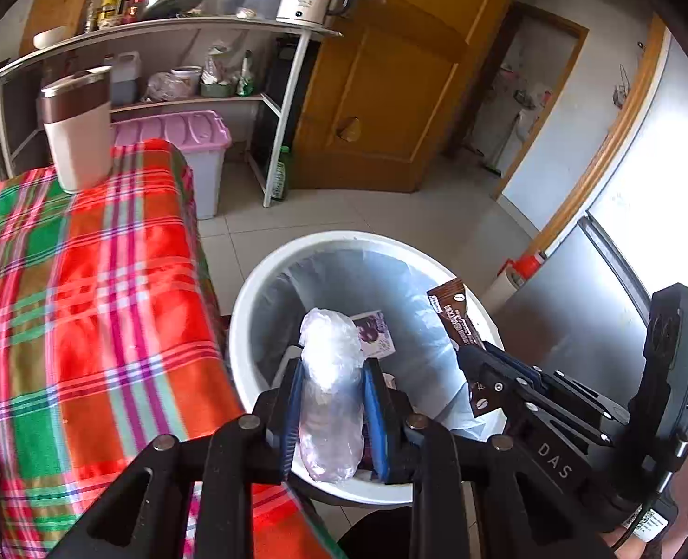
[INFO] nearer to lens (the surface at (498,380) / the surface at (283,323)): The surface at (498,380)
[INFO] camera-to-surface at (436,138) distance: 1.3 metres
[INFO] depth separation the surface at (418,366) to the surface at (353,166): 1.0 metres
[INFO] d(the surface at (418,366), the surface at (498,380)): 0.2 metres
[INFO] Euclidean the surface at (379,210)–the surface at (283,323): 1.2 metres
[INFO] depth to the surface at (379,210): 1.4 metres
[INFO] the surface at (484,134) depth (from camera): 2.7 metres
